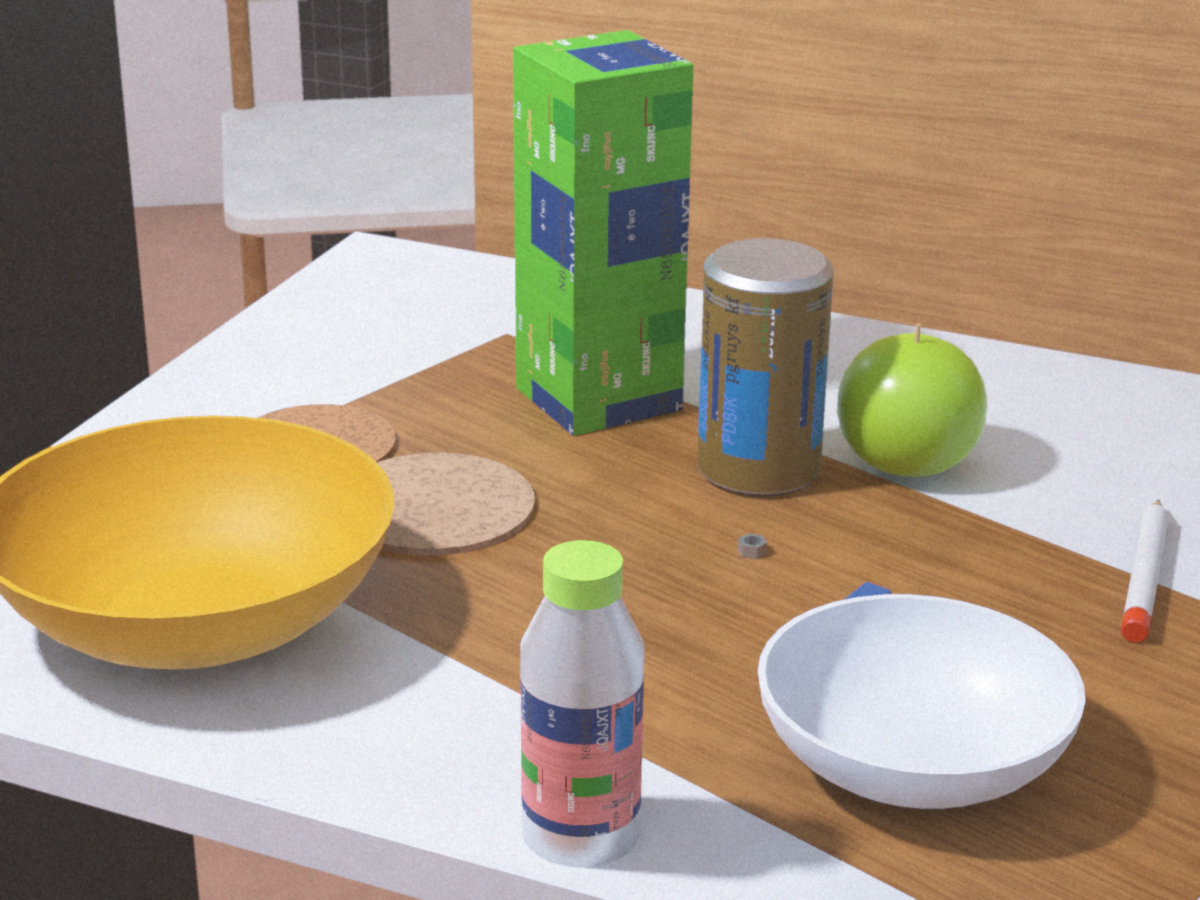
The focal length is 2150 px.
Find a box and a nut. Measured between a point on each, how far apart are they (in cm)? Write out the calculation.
Box: at (601, 227), depth: about 113.5 cm
Nut: at (752, 546), depth: about 106.4 cm
Difference across the image: about 18.2 cm
Depth difference = 113.5 - 106.4 = 7.1 cm
Total distance = sqrt(difference across the image^2 + depth difference^2) = sqrt(18.2^2 + 7.1^2) = 19.5 cm
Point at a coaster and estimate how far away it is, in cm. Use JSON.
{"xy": [453, 503], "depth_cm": 110.6}
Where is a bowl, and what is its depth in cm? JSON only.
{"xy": [189, 537], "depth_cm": 106.0}
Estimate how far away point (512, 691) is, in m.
0.960
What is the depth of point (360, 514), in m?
1.028
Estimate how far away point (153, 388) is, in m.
1.233
